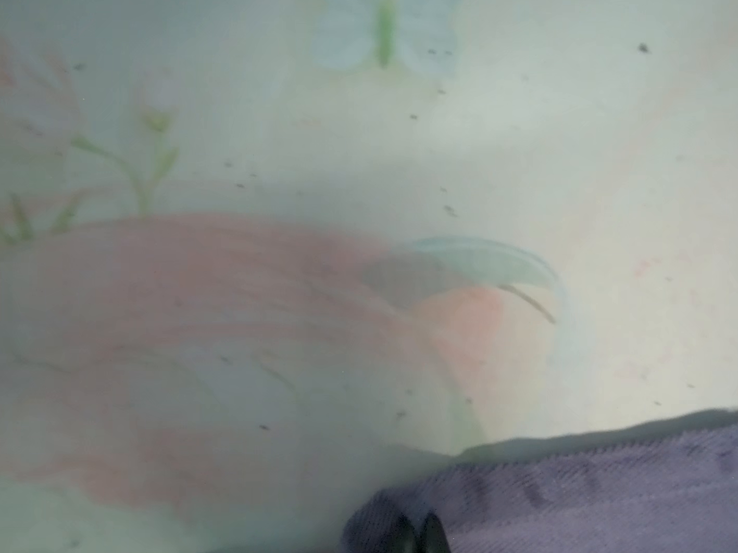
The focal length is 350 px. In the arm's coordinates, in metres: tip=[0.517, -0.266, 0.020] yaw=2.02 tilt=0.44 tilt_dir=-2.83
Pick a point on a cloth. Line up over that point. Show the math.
Cloth: pixel (686, 502)
Going straight down, the gripper lands at: (421, 509)
Error right in the picture ≈ 0.076 m
Error up in the picture ≈ -0.001 m
Picture right, in the arm's axes = (cos(yaw), sin(yaw)) = (cos(2.02), sin(2.02)) = (-0.434, 0.901)
Picture up, in the arm's axes = (-sin(yaw), cos(yaw)) = (-0.901, -0.434)
Move = error right · picture right + error up · picture up = 0.076 · (-0.434, 0.901) + (-0.001) · (-0.901, -0.434) = (-0.032, 0.069) m
Goal = tip + move = (0.517, -0.266) + (-0.032, 0.069) = (0.485, -0.197) m
Length of the move = √((-0.032)² + 0.069²) = 0.076 m
Lined up to begin with (within 0.02 m)? 0.076 ≥ 0.02, so no
